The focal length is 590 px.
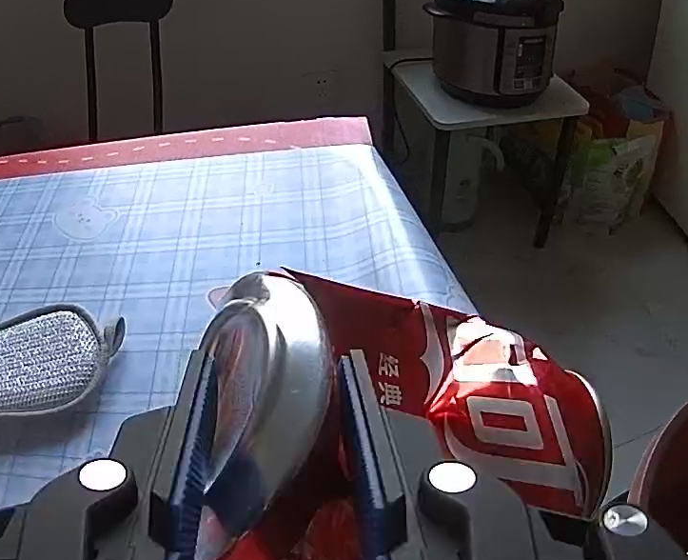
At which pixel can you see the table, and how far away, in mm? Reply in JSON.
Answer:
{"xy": [135, 240], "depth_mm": 470}

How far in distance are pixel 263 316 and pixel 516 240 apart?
59.35 inches

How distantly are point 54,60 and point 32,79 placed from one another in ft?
0.257

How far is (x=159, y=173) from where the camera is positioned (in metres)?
0.539

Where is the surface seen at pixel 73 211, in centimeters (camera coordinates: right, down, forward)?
(-25.0, -6.0, 50.1)

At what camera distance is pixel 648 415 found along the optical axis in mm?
1151

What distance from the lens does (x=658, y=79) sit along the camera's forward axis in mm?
1461

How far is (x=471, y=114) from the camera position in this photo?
1.177 metres

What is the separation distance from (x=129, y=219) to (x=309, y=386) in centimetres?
43.1

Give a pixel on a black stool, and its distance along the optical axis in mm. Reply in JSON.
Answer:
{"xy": [121, 2], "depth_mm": 1013}

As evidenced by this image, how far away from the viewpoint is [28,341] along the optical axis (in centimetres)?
36.7

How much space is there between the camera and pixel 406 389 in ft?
0.423

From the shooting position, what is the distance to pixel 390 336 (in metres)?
0.135

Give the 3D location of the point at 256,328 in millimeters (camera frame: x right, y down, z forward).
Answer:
(-18, 10, 120)

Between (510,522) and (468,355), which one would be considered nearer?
(510,522)

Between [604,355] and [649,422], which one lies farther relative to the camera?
[604,355]

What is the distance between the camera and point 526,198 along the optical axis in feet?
5.211

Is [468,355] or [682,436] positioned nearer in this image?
[468,355]

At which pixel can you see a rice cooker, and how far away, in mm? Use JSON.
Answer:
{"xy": [497, 30], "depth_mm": 1052}

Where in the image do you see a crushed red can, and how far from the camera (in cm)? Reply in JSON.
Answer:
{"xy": [468, 421], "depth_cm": 12.6}

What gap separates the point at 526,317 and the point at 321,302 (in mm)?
1305
